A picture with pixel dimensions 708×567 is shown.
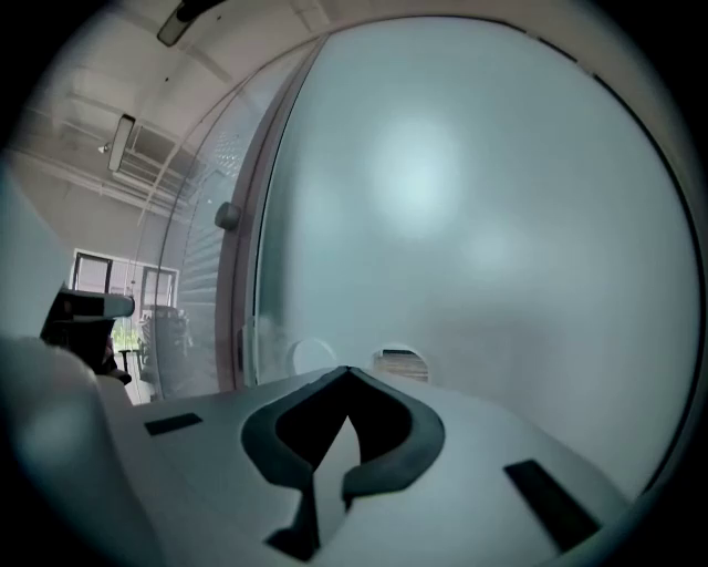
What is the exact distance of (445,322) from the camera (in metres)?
0.130

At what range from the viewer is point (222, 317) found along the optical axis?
0.506 ft

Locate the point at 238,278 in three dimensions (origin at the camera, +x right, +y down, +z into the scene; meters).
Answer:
(-0.116, -0.005, 0.152)

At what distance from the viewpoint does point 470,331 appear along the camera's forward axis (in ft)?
0.404

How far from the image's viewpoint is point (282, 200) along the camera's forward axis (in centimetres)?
18.9

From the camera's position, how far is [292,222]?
190mm

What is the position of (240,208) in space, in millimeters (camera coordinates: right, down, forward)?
(-132, -88, 167)

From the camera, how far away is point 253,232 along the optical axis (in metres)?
0.158

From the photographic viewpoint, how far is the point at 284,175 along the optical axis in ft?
0.629

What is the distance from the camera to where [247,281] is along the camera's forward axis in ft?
0.486

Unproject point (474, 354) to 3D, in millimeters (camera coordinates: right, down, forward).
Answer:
(108, 63, 120)

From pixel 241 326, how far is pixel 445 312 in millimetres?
189

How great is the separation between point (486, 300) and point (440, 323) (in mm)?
47

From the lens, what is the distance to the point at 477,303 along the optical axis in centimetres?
12.4
